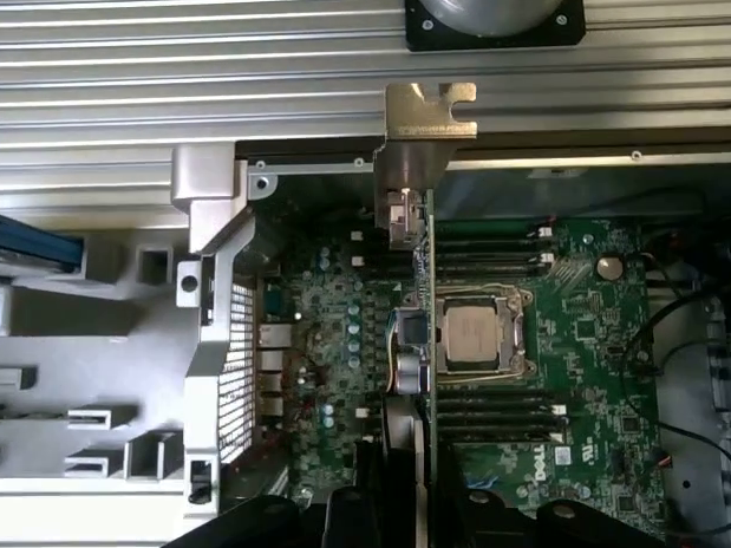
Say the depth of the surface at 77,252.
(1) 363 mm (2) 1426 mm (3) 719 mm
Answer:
1
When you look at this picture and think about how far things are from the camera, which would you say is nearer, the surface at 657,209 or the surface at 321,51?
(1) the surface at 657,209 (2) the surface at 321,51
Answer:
1
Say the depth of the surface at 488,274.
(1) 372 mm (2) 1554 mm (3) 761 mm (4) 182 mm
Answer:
1
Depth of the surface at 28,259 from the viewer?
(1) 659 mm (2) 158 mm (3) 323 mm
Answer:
3
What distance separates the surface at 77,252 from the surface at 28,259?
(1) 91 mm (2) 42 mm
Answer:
2
